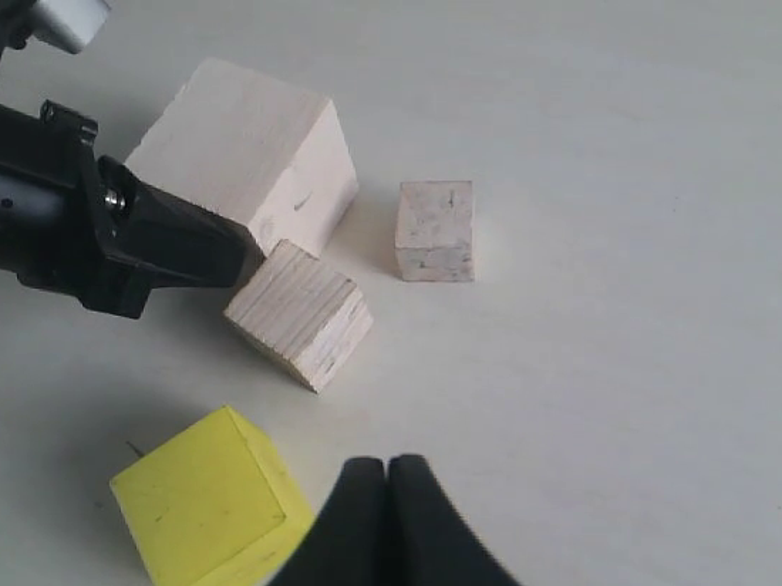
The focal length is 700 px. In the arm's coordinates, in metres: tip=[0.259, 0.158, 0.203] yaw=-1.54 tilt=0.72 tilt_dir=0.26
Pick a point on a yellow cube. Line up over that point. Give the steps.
Yellow cube: at (216, 512)
Going straight down, the gripper lands at: (462, 544)
Gap right in the picture ≈ -0.099 m
Gap up in the picture ≈ 0.011 m
Picture right, in the arm's axes = (cos(yaw), sin(yaw)) = (cos(-1.54), sin(-1.54)) = (0.031, -1.000)
Picture up, in the arm's axes = (-sin(yaw), cos(yaw)) = (1.000, 0.031)
Move = gap right × picture right + gap up × picture up = -0.099 × (0.031, -1.000) + 0.011 × (1.000, 0.031) = (0.008, 0.099) m
Target = tip + move = (0.259, 0.158) + (0.008, 0.099) = (0.267, 0.257) m
Length of the move = √(0.008² + 0.099²) = 0.099 m
Lined up already (within 0.02 m)? 0.099 ≥ 0.02, so no
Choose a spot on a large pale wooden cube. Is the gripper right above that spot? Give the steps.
Large pale wooden cube: at (248, 145)
Going straight down, the gripper lands at: (462, 544)
Gap right in the picture ≈ -0.095 m
Gap up in the picture ≈ 0.183 m
Picture right, in the arm's axes = (cos(yaw), sin(yaw)) = (cos(-1.54), sin(-1.54)) = (0.031, -1.000)
Picture up, in the arm's axes = (-sin(yaw), cos(yaw)) = (1.000, 0.031)
Move = gap right × picture right + gap up × picture up = -0.095 × (0.031, -1.000) + 0.183 × (1.000, 0.031) = (0.180, 0.101) m
Target = tip + move = (0.259, 0.158) + (0.180, 0.101) = (0.439, 0.259) m
Length of the move = √(0.180² + 0.101²) = 0.206 m
Lined up (within 0.02 m)? 0.206 ≥ 0.02, so no
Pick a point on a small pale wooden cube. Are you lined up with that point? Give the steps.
Small pale wooden cube: at (434, 233)
Going straight down, the gripper lands at: (462, 544)
Gap right in the picture ≈ -0.008 m
Gap up in the picture ≈ 0.147 m
Picture right, in the arm's axes = (cos(yaw), sin(yaw)) = (cos(-1.54), sin(-1.54)) = (0.031, -1.000)
Picture up, in the arm's axes = (-sin(yaw), cos(yaw)) = (1.000, 0.031)
Move = gap right × picture right + gap up × picture up = -0.008 × (0.031, -1.000) + 0.147 × (1.000, 0.031) = (0.147, 0.013) m
Target = tip + move = (0.259, 0.158) + (0.147, 0.013) = (0.406, 0.171) m
Length of the move = √(0.147² + 0.013²) = 0.148 m
Lined up (within 0.02 m)? 0.148 ≥ 0.02, so no
